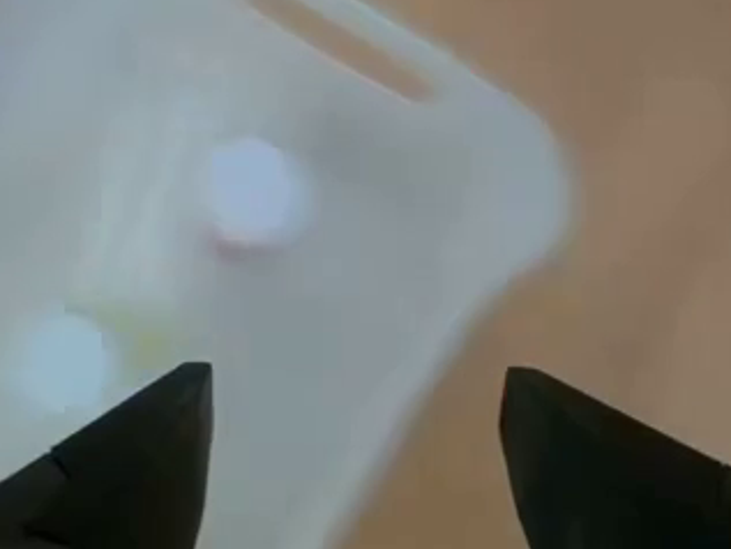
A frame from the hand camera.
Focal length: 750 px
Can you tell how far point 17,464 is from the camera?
About 227 millimeters
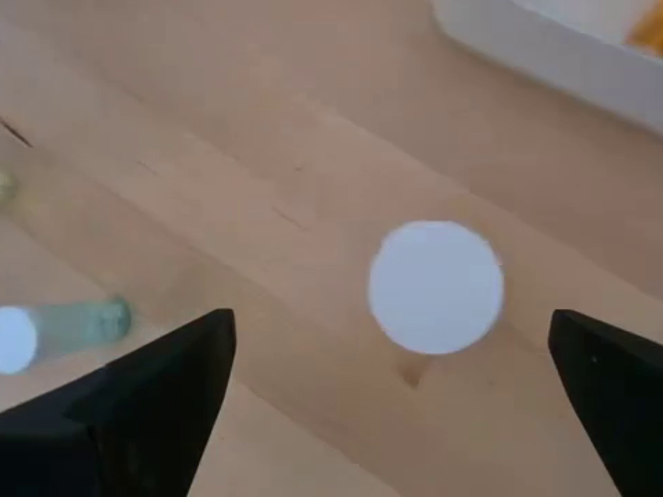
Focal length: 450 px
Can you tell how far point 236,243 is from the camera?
About 229 millimeters
